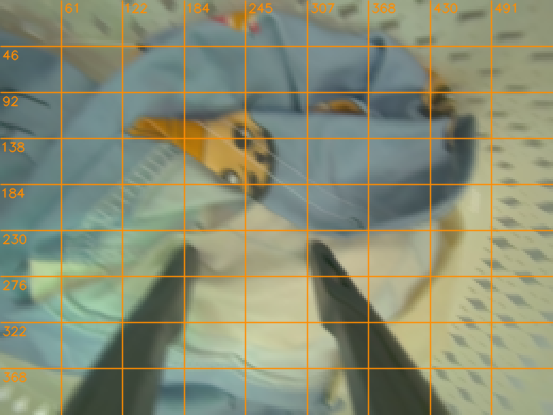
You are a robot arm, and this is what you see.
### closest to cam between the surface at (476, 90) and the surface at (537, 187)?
The surface at (476, 90)

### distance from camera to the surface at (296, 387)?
Approximately 0.120 m

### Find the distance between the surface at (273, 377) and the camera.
Approximately 0.114 m

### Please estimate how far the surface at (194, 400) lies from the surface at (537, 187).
Approximately 0.168 m

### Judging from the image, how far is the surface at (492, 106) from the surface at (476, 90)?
Approximately 0.013 m

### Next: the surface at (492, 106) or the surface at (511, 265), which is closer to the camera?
The surface at (492, 106)

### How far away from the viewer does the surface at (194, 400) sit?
Approximately 0.117 m

